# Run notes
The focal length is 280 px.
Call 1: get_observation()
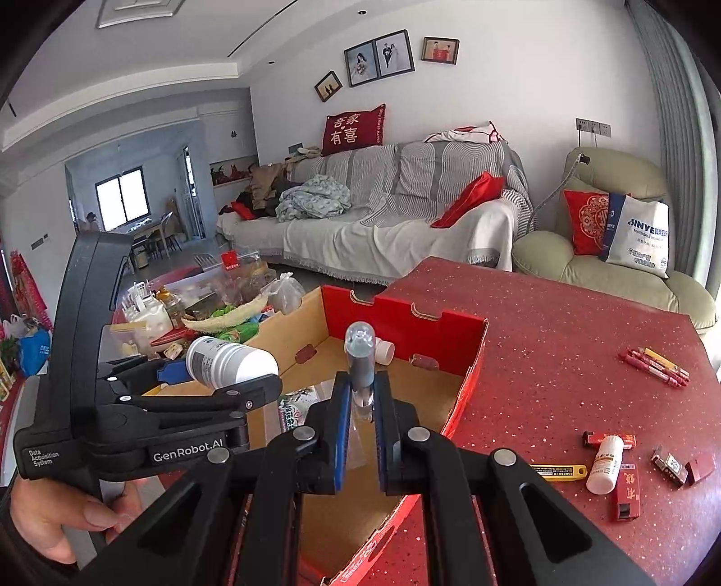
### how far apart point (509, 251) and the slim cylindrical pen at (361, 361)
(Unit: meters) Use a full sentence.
The vector from point (509, 251) to the slim cylindrical pen at (361, 361) has a length of 1.06 metres.

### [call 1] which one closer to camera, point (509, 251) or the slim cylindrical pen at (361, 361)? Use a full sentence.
Weighing point (509, 251) against the slim cylindrical pen at (361, 361) for camera distance, the nearer is the slim cylindrical pen at (361, 361).

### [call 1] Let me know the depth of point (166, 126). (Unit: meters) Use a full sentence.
Measured from the camera, point (166, 126) is 2.90 metres away.

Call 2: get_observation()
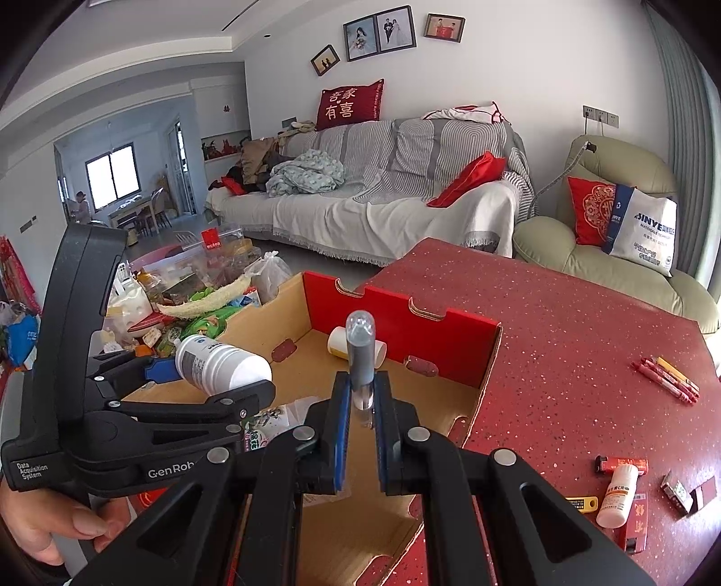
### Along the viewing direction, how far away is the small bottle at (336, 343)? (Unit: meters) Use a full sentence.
Along the camera's viewing axis, the small bottle at (336, 343) is 0.32 metres out.

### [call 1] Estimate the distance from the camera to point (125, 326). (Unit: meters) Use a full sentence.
Looking through the camera, point (125, 326) is about 0.59 metres away.

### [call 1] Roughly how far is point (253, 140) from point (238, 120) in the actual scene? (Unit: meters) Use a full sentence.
The estimated distance from point (238, 120) to point (253, 140) is 0.48 metres.

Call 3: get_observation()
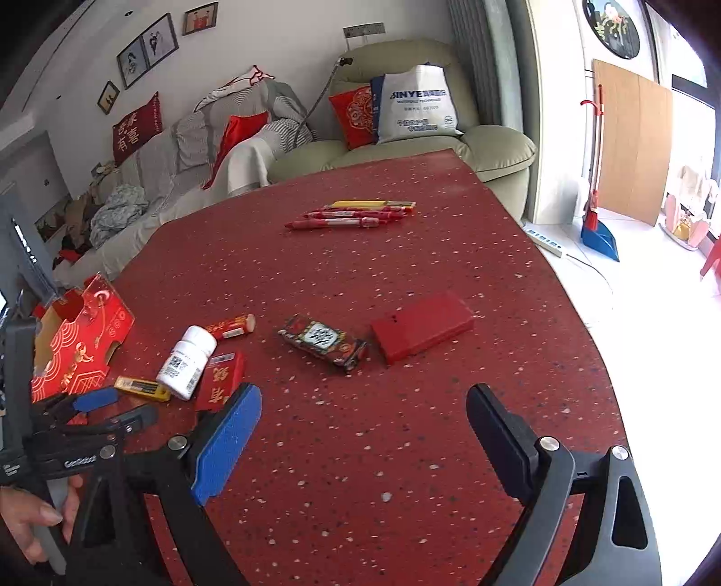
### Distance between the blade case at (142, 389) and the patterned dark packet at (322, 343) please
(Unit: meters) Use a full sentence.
The blade case at (142, 389) and the patterned dark packet at (322, 343) sit about 0.19 metres from each other.

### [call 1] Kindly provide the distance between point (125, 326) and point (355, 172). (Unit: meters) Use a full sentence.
Taking depth into account, point (125, 326) and point (355, 172) are 1.93 metres apart.

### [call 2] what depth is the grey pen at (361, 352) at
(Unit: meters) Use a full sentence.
The camera sees the grey pen at (361, 352) at a depth of 0.10 metres.

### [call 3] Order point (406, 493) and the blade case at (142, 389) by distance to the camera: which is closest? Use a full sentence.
Checking point (406, 493) against the blade case at (142, 389), the one with less depth is point (406, 493).

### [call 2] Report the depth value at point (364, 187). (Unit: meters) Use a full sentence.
The distance between the lens and point (364, 187) is 1.73 metres.

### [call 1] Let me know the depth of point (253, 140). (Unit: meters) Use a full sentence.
Point (253, 140) lies at roughly 3.86 metres from the camera.

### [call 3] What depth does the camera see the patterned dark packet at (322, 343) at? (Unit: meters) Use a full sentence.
The distance between the lens and the patterned dark packet at (322, 343) is 0.19 metres.

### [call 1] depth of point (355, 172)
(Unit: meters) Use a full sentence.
The range from the camera to point (355, 172) is 2.02 metres.

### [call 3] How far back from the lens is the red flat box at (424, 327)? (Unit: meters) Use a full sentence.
Measured from the camera, the red flat box at (424, 327) is 0.18 metres away.

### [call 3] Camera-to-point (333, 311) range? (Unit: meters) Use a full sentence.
The camera is separated from point (333, 311) by 0.23 metres.

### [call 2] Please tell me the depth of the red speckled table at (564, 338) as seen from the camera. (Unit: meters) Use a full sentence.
The distance between the camera and the red speckled table at (564, 338) comes out to 0.33 metres.

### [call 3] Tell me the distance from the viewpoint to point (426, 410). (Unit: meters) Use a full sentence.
The distance from the camera to point (426, 410) is 0.15 metres.

